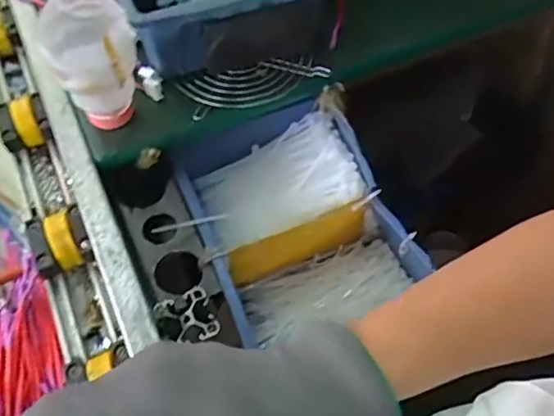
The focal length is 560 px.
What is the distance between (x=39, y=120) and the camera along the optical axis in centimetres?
53.3

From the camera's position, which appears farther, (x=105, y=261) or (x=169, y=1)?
(x=169, y=1)

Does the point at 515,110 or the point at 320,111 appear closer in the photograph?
the point at 320,111

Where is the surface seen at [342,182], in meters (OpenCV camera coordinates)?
(0.058, -0.023, 0.500)

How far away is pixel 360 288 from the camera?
19.49 inches

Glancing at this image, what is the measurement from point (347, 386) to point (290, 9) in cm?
35.7

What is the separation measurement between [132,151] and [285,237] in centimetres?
15.1

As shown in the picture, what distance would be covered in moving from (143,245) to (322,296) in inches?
6.28

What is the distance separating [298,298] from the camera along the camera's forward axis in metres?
0.492

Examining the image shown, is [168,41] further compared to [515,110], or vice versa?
[515,110]

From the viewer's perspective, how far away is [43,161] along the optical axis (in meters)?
0.540

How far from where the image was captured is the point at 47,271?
45.5 cm

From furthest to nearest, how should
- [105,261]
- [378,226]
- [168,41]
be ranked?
[378,226], [168,41], [105,261]

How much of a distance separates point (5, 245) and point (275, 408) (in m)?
0.386

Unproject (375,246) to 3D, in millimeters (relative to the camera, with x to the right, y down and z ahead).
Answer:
(93, 36, 524)

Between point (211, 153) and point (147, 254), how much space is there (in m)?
0.120

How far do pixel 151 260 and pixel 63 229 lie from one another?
0.243 ft

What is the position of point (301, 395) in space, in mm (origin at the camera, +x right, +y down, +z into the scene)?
(10, 74, 221)

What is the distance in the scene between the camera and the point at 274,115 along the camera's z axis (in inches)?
20.73

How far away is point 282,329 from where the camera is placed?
0.482 metres

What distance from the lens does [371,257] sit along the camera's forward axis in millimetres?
508

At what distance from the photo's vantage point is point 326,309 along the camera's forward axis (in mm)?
479

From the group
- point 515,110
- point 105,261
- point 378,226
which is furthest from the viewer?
point 515,110
